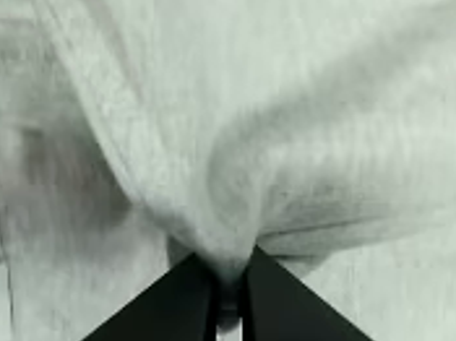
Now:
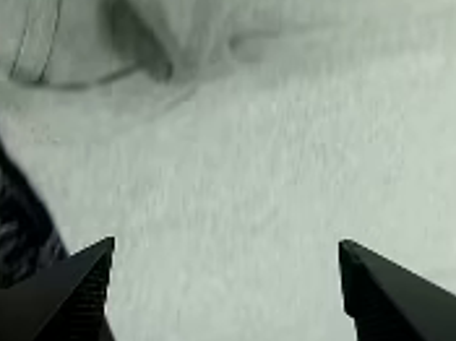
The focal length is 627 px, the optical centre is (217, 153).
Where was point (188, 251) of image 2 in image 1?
out of view
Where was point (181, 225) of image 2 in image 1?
out of view
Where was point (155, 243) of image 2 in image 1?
out of view
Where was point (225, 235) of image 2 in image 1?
out of view
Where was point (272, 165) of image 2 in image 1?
out of view
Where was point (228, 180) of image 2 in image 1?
out of view
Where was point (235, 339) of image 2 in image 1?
out of view
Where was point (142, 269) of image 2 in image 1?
out of view
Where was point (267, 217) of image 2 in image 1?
out of view
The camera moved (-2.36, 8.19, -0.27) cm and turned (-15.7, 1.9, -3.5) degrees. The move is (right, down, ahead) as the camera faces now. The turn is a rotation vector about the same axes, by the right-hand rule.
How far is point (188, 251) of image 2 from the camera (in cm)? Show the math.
In image 1: out of view, so can't triangulate
Depth by eye ≈ 33.0 cm
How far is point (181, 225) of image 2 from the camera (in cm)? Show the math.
In image 1: out of view, so can't triangulate
Depth by eye ≈ 32.0 cm
